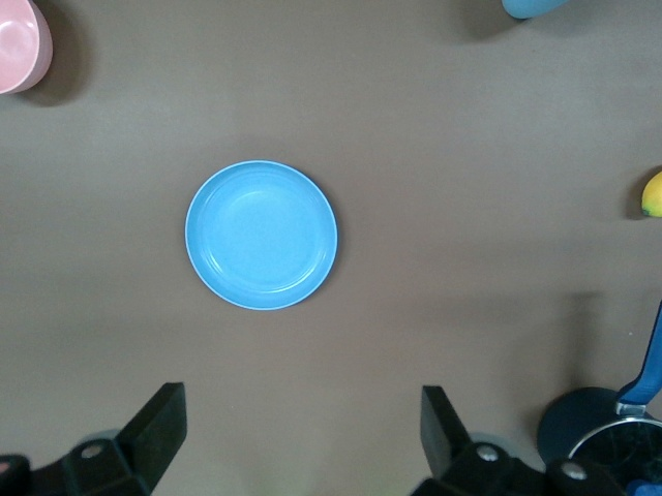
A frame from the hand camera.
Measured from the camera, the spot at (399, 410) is 60 cm away.
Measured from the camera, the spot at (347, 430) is 61 cm away.
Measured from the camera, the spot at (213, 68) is 50 cm away.
